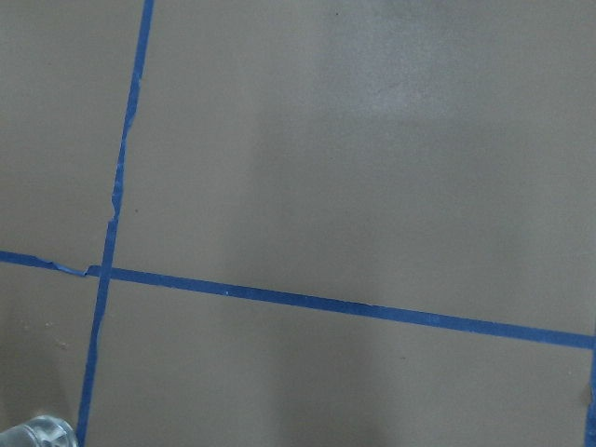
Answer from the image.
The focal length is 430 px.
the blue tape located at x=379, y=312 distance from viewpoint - 343 mm.
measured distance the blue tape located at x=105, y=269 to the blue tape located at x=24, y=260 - 83 mm.
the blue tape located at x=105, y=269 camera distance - 383 mm.
